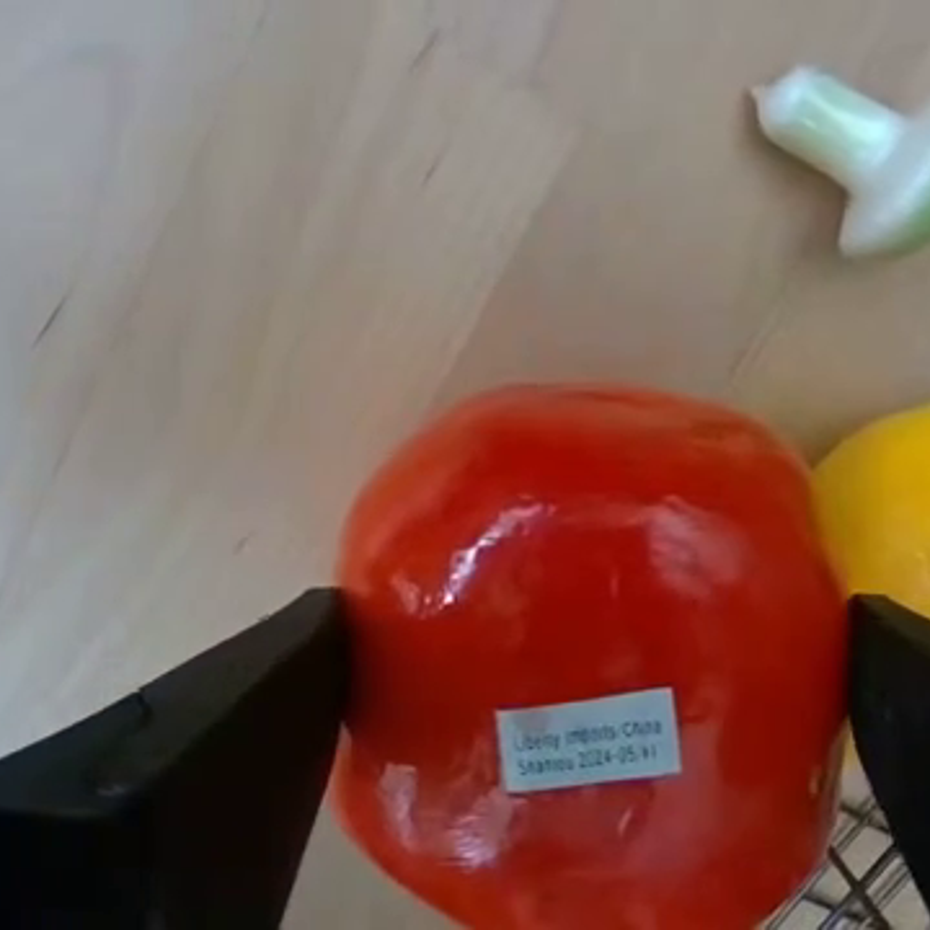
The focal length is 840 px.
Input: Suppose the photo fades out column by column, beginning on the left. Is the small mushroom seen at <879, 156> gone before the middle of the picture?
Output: No
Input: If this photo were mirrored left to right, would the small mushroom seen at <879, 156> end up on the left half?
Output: Yes
